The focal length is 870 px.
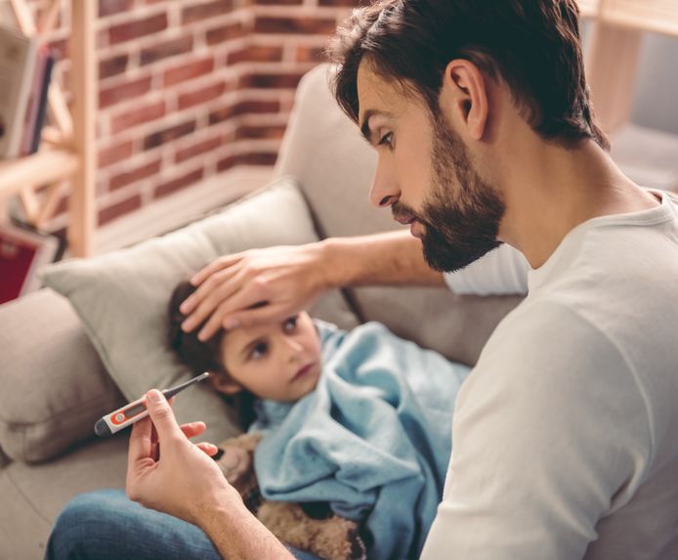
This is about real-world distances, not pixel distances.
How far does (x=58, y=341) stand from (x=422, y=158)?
763 mm

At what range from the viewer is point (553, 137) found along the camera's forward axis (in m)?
0.98

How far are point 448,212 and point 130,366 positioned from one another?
0.65 metres

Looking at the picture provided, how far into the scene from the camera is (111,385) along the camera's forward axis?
1488 millimetres

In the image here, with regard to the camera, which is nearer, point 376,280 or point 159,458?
point 159,458

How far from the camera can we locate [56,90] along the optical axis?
2.15 meters

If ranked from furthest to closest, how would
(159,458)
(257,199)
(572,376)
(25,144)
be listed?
1. (25,144)
2. (257,199)
3. (159,458)
4. (572,376)

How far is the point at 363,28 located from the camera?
1099 mm

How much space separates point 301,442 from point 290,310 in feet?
0.74

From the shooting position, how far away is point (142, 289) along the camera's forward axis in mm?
1474

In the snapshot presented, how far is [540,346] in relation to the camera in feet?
2.81

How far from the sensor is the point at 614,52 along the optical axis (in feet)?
8.18

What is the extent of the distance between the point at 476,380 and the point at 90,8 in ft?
5.10

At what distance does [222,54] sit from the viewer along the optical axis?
3104 millimetres

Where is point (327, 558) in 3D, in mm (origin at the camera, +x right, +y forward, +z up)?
(-16, 1239, -397)

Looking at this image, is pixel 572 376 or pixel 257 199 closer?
pixel 572 376

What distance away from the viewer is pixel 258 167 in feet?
11.2

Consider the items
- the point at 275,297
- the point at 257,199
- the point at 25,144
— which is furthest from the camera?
the point at 25,144

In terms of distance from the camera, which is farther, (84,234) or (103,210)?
(103,210)

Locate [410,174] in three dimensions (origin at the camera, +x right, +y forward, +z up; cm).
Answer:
(9, 106, 13)

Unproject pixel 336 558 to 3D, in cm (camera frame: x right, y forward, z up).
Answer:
(0, 124, -40)

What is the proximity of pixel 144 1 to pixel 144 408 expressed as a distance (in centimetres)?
192

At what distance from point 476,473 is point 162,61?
2.31 m
